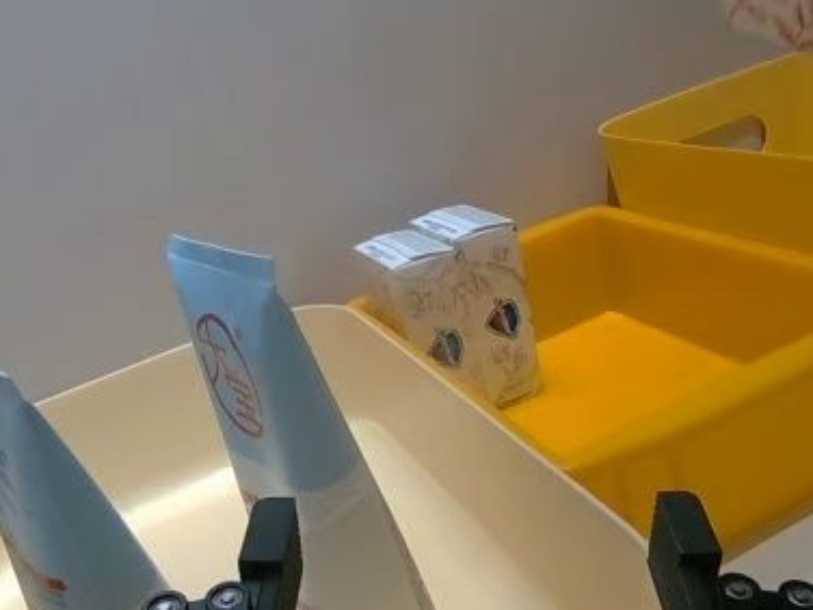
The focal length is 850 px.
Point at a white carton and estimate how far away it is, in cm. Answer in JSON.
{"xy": [500, 329], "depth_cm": 45.0}
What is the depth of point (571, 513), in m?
0.260
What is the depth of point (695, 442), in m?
0.299
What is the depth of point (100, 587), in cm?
19.9
